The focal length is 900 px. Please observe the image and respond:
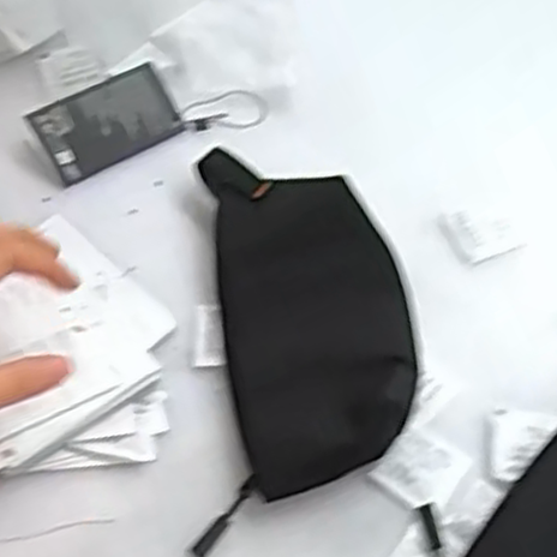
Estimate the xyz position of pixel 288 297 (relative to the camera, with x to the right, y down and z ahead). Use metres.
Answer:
(0.006, 0.011, 0.511)

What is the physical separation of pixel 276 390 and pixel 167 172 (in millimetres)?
174

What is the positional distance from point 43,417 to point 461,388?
8.92 inches

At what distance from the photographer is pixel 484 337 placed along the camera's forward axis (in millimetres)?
523

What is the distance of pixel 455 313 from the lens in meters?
0.53

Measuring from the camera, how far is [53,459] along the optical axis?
45.8 cm

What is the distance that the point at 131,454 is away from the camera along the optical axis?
0.46m

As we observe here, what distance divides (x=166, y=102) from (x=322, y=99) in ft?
0.34

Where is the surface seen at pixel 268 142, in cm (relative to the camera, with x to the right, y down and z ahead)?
(-0.7, -9.1, 60.4)

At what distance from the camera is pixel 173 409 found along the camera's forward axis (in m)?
0.48

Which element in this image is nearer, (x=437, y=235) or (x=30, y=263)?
(x=30, y=263)

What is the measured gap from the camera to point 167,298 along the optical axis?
1.709 feet

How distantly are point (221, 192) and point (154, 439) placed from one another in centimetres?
16.1

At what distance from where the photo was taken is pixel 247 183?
54.9cm

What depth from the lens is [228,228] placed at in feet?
1.75

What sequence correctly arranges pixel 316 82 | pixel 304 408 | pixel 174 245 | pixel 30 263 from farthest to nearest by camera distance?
1. pixel 316 82
2. pixel 174 245
3. pixel 304 408
4. pixel 30 263

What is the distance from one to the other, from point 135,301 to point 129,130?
0.430ft

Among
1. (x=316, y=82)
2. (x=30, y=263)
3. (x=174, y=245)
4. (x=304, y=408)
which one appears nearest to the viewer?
(x=30, y=263)

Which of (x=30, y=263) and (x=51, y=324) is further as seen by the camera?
(x=51, y=324)

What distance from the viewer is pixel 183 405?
0.48 meters

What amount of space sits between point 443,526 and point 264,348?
0.14m

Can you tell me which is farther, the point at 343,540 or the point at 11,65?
the point at 11,65

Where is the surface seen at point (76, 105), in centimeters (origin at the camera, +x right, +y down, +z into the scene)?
(-12.9, -11.0, 58.1)
